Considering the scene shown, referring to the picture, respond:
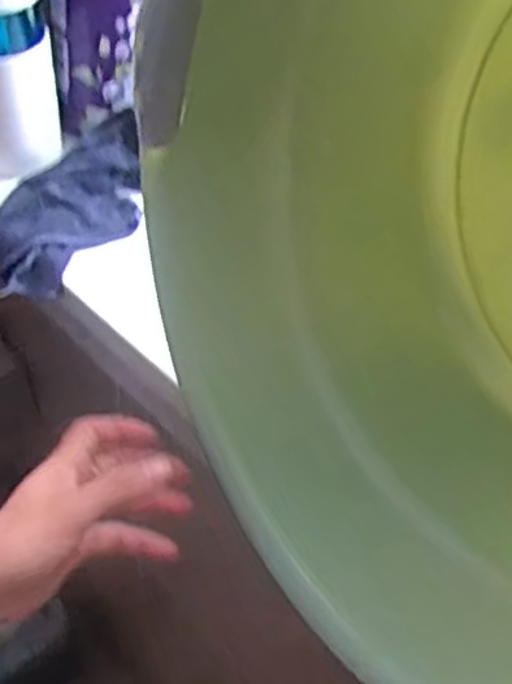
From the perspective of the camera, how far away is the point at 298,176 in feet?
1.85

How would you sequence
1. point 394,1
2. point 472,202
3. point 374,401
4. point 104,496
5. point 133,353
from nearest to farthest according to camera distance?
point 104,496 → point 394,1 → point 472,202 → point 133,353 → point 374,401

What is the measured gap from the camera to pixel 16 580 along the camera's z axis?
1.289 ft

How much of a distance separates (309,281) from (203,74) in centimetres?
22.1

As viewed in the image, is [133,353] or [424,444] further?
[424,444]

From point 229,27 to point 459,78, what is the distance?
0.525 feet

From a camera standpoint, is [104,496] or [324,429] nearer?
[104,496]

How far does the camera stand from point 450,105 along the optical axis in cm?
54.1

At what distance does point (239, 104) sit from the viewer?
497 mm

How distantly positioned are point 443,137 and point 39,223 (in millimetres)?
295

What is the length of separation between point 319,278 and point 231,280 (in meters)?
0.07

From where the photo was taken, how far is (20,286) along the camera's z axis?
1.955 ft

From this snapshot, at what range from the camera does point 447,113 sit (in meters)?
0.55

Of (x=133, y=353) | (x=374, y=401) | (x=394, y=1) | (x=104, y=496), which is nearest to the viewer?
(x=104, y=496)

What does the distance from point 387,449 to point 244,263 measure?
25.2cm

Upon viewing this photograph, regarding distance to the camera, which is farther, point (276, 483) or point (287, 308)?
point (276, 483)

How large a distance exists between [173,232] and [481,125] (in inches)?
8.23

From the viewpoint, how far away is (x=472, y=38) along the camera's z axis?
0.51 metres

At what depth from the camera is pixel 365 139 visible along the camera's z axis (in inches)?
21.94

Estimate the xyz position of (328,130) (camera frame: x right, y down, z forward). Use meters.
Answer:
(0.046, -0.136, 0.540)

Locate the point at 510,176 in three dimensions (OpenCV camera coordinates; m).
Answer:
(0.154, -0.101, 0.519)

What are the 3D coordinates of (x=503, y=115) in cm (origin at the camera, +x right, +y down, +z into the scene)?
(15.1, -13.8, 52.1)

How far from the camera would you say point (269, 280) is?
640 mm
